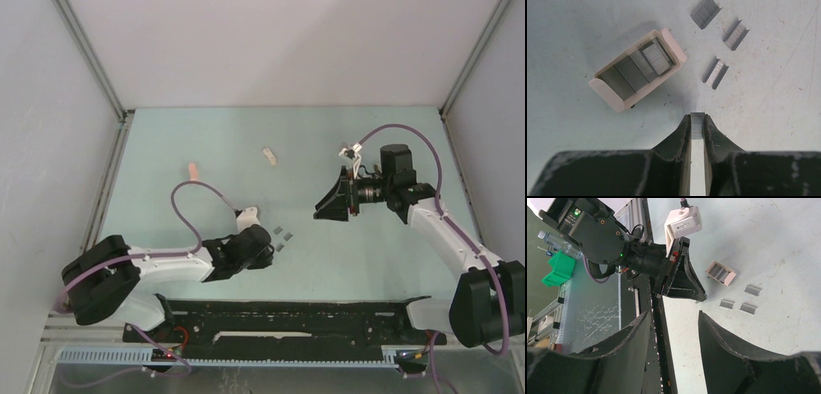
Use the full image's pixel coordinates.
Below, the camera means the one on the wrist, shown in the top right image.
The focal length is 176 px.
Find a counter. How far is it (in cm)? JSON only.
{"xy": [791, 81], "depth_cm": 21.0}
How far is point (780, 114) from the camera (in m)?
0.215
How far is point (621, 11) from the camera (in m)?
0.126
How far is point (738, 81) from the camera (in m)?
0.179
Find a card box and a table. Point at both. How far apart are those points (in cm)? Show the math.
Card box: at (635, 70), depth ≈ 13.1 cm
Table: at (791, 61), depth ≈ 20.4 cm
Offset in the image plane ≈ 15.6 cm
Depth offset = 20.4 − 13.1 = 7.3 cm
Total distance = √(offset in the image plane² + depth offset²) = √(15.6² + 7.3²) = 17.2 cm
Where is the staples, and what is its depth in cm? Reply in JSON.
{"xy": [715, 73], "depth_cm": 16.7}
